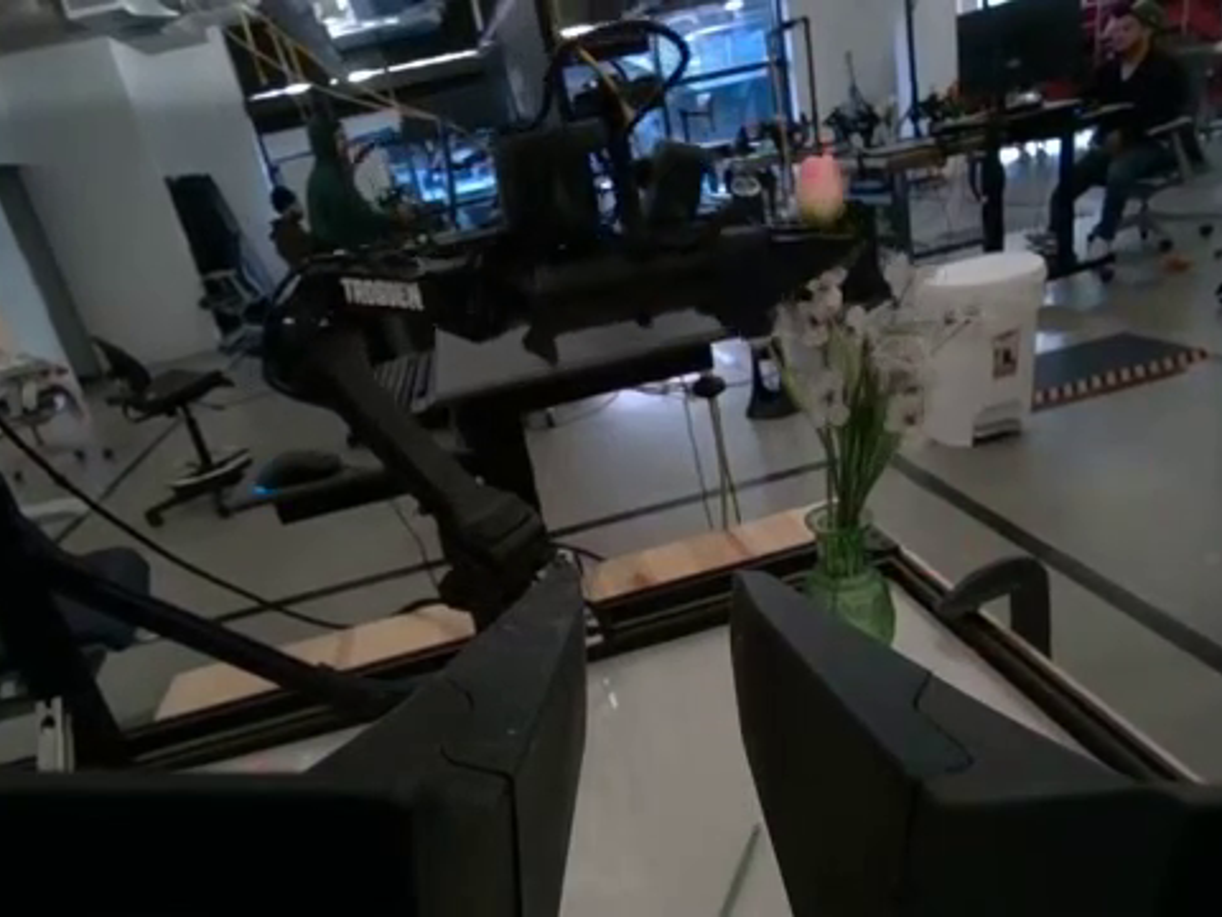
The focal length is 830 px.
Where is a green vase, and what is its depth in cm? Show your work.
Pixel: (846, 587)
Edge pixels: (808, 575), (882, 575)
Size in the image = 882 - 808 = 74 px
Real size ≈ 5.6 cm
Distance = focal length × real size / size in the image = 830 × 5.6 / 74 = 62.8 cm
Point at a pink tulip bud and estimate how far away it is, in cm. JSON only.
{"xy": [828, 194], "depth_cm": 53.4}
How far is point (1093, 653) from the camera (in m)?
1.89
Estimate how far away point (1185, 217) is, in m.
4.94
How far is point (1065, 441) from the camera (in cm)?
291.6
